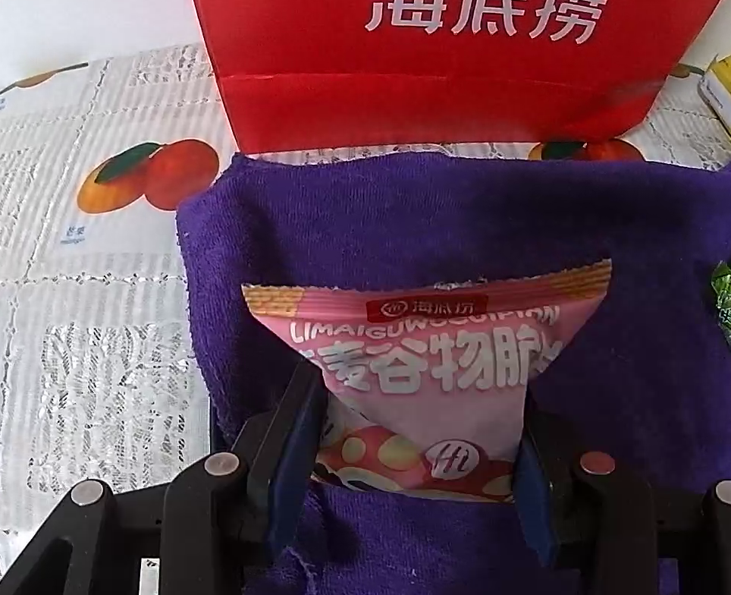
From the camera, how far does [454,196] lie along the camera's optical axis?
17.9cm

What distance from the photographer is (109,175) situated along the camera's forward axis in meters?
0.22

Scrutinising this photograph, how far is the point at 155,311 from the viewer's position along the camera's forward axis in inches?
7.37

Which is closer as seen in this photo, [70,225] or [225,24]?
[225,24]

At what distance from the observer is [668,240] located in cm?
19.2

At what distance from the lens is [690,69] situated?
0.911 ft

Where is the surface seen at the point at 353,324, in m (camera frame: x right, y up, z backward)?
(-0.002, -0.005, -0.094)

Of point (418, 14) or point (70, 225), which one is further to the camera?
point (70, 225)

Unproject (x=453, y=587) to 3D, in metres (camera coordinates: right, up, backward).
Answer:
(0.028, -0.102, -0.139)

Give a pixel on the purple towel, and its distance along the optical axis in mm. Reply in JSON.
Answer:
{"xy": [430, 223], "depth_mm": 183}

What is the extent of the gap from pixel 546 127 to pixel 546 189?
0.06 m

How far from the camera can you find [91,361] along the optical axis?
0.18 m

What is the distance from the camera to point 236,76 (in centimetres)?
18.0

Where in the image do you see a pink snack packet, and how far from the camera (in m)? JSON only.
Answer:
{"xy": [428, 366], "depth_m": 0.087}

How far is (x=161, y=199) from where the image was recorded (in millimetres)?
214

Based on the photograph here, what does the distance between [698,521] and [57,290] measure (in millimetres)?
247

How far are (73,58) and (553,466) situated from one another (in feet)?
1.22

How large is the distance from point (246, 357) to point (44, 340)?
0.375ft

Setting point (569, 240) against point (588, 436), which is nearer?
point (588, 436)
